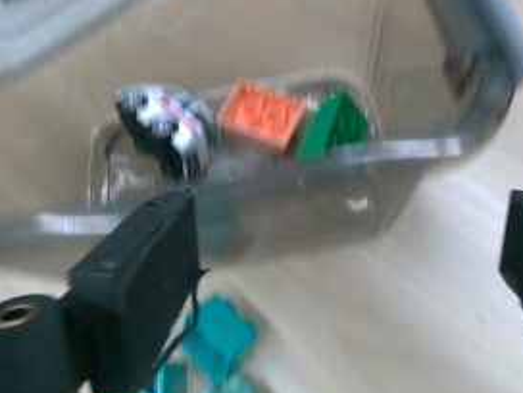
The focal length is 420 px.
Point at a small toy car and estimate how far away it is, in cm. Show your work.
Location: (168, 118)
Endpoints: (131, 85), (209, 163)
Size in pixels = sqrt((209 - 131)^2 + (163 - 85)^2) = 110 px
True size ≈ 6.5 cm
Depth = focal length * true size / size in pixels = 420 * 6.5 / 110 = 24.8 cm
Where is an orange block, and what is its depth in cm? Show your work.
Location: (260, 112)
Endpoints: (225, 102), (295, 128)
Size in pixels = sqrt((295 - 225)^2 + (128 - 102)^2) = 75 px
True size ≈ 4.9 cm
Depth = focal length * true size / size in pixels = 420 * 4.9 / 75 = 27.4 cm
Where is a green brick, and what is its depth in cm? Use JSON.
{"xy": [339, 126], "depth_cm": 24.9}
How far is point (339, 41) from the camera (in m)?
0.312
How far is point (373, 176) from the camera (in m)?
0.122
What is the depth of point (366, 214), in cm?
20.4
